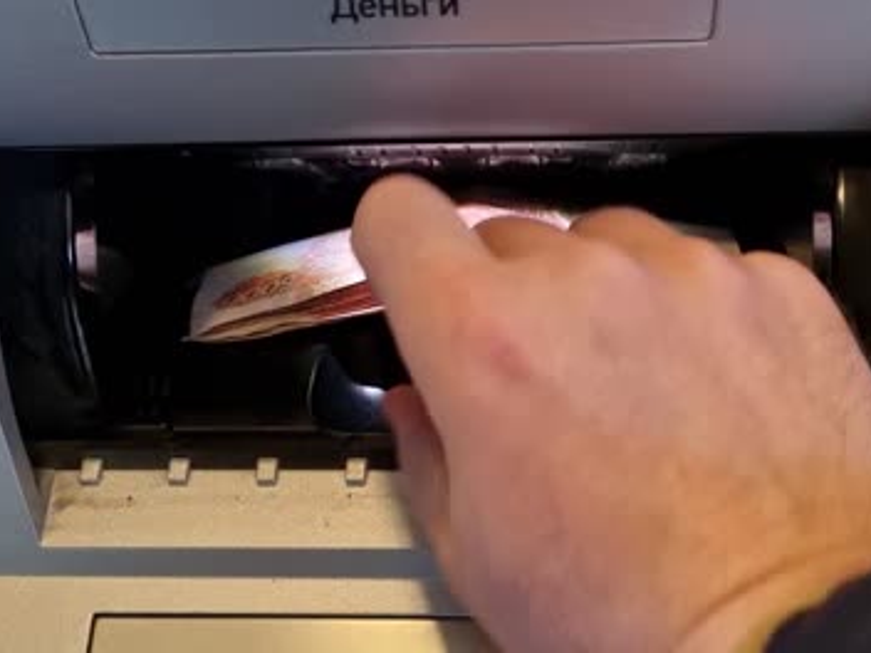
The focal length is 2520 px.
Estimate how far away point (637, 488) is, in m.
0.563
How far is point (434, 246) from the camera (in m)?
0.584
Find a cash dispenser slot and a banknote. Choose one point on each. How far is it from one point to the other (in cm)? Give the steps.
Cash dispenser slot: at (325, 379), depth ≈ 72.6 cm
Banknote: at (313, 283), depth ≈ 70.2 cm
Difference in the image plane ≈ 2.7 cm
Depth difference = 72.6 - 70.2 = 2.4 cm
Distance = √(difference in the image plane² + depth difference²) = √(2.7² + 2.4²) = 3.6 cm
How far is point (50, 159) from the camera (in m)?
0.701
